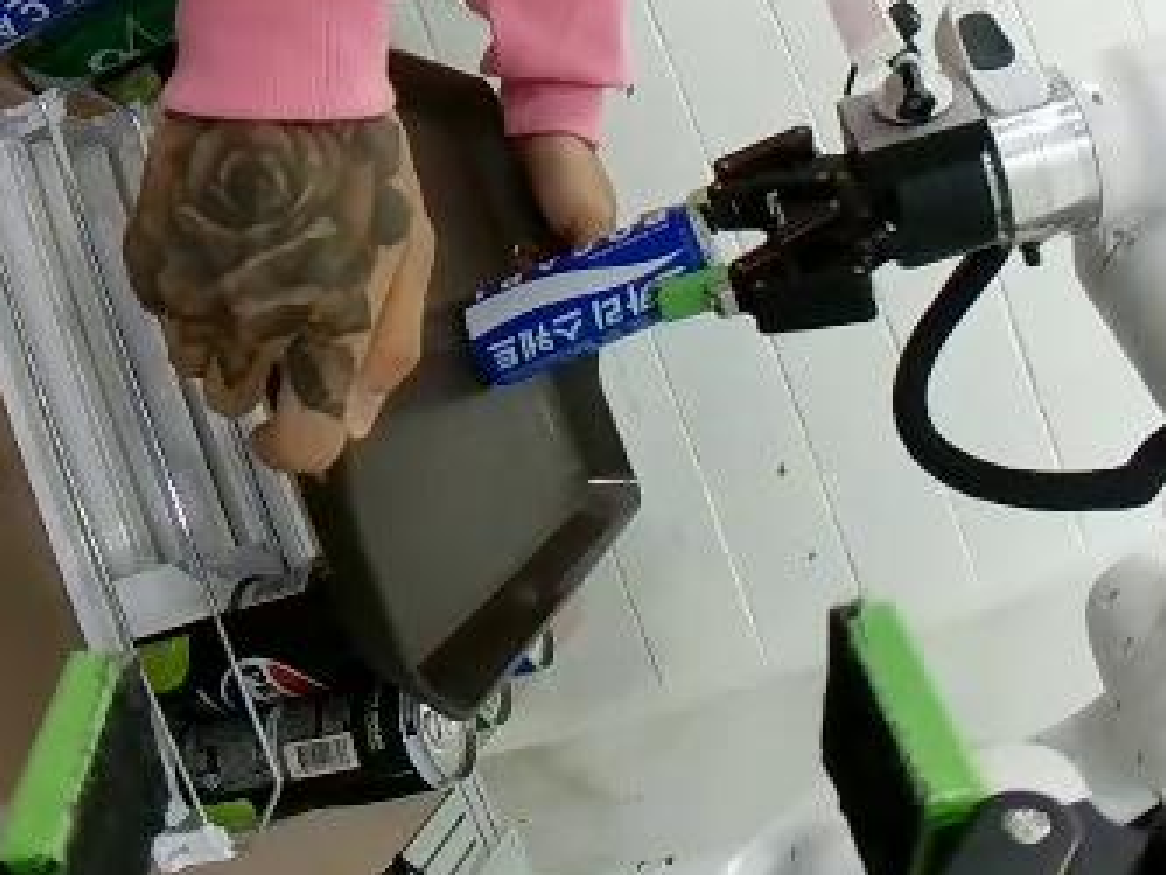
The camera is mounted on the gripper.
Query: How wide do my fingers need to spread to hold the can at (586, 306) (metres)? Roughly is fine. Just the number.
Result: 0.05
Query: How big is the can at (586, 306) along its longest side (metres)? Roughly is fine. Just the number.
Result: 0.13
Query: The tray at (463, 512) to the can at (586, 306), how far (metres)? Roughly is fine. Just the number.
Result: 0.12
